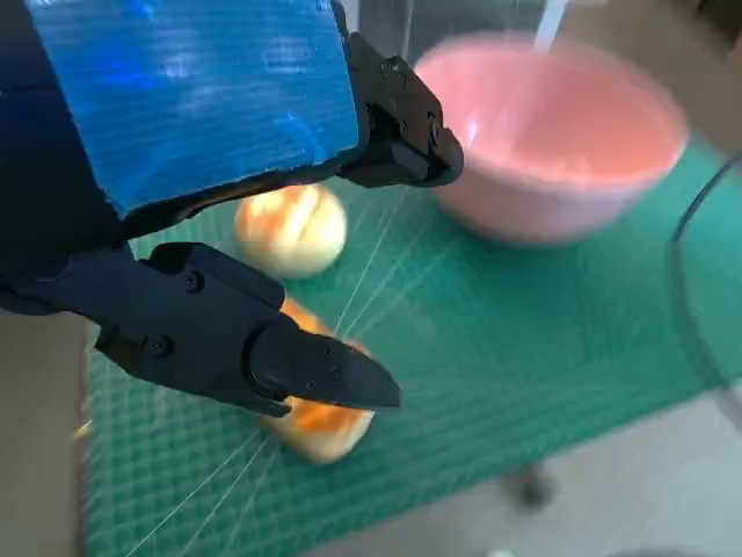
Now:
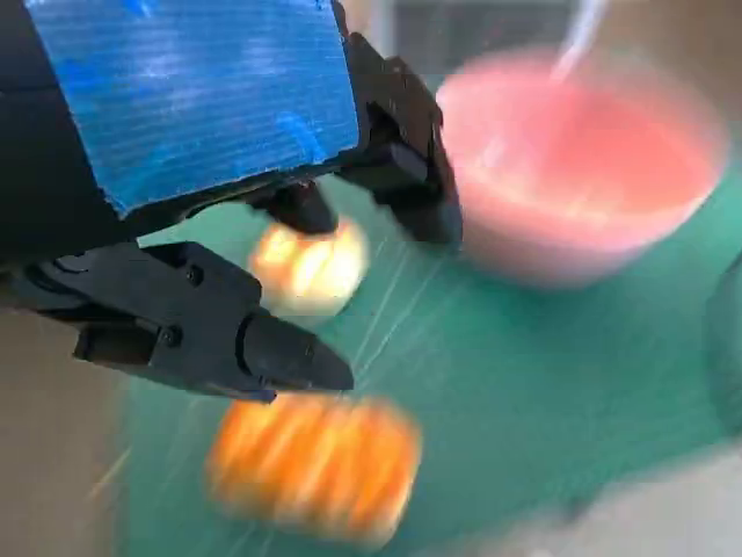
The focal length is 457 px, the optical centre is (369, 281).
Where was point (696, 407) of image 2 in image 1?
[670, 357]
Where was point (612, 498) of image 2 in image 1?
[598, 438]
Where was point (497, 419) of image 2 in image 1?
[487, 368]
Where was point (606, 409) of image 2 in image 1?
[589, 358]
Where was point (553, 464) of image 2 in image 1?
[542, 409]
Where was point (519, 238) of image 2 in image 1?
[511, 188]
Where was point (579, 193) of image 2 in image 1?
[557, 160]
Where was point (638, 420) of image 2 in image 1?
[618, 368]
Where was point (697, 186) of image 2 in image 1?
[673, 146]
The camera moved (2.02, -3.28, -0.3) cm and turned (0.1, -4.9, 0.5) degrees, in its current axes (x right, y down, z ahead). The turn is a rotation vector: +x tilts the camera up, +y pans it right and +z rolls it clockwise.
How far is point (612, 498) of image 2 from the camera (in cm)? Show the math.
Match in image 1: (598, 438)
Lens distortion: small
Corrected for the turn = (598, 438) rotated by (-0.1, 4.9, -0.5) degrees = (651, 444)
Disparity in y = 444 - 498 = -54 px
Pixels from centre = 444 - 281 = 163 px
Depth = (focal length * move down - pixels from centre * move ahead) / disparity = (457 * (-3.28) - 163 * (-0.3)) / (-54) = (-1498.96 - (-48.9)) / (-54) = -1450.06 / (-54) = 26.9 cm
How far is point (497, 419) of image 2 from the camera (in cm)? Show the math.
Match in image 1: (487, 368)
Lens distortion: small
Corrected for the turn = (487, 368) rotated by (-0.1, 4.9, -0.5) degrees = (531, 370)
Disparity in y = 370 - 419 = -49 px
Pixels from centre = 370 - 281 = 89 px
Depth = (focal length * move down - pixels from centre * move ahead) / disparity = (457 * (-3.28) - 89 * (-0.3)) / (-49) = (-1498.96 - (-26.7)) / (-49) = -1472.26 / (-49) = 30.0 cm
